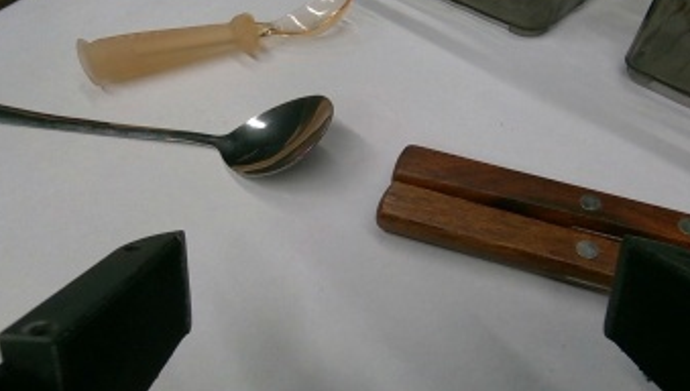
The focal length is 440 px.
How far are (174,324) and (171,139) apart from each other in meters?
0.118

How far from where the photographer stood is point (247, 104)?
7.48 inches

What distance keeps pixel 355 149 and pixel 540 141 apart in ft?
0.221

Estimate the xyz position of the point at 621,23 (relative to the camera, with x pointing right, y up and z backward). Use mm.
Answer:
(124, 77, -198)

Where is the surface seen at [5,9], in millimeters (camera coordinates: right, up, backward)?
(-202, 111, -269)

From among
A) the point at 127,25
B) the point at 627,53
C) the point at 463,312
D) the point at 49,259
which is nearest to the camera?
the point at 463,312

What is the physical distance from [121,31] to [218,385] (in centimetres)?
20.3

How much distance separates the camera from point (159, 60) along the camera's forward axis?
0.673 ft

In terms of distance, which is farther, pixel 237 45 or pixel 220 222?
pixel 237 45

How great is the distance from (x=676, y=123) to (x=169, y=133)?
0.633ft

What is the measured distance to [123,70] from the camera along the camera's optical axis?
7.96 inches

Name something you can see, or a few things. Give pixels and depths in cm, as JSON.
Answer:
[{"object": "spoon", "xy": [226, 139], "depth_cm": 17.1}]

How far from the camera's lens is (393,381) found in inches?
4.48

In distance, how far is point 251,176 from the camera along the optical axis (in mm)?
164

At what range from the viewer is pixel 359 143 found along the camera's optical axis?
16.9 cm

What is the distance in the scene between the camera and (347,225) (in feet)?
0.479

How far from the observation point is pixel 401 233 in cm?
13.8

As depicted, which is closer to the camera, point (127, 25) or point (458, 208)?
point (458, 208)
